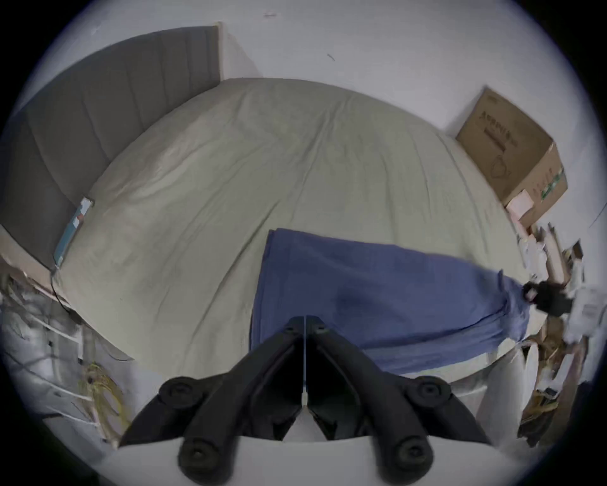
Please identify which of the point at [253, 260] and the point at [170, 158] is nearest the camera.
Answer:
the point at [253, 260]
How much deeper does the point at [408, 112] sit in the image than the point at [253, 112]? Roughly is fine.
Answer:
327 millimeters
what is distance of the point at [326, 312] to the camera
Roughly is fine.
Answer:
190 millimeters
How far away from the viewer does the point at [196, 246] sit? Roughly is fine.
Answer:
198 millimeters
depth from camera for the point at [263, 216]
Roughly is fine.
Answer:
232 millimeters
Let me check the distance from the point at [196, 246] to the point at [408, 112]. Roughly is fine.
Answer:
1160 millimeters
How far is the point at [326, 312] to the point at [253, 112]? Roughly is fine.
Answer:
505 millimeters
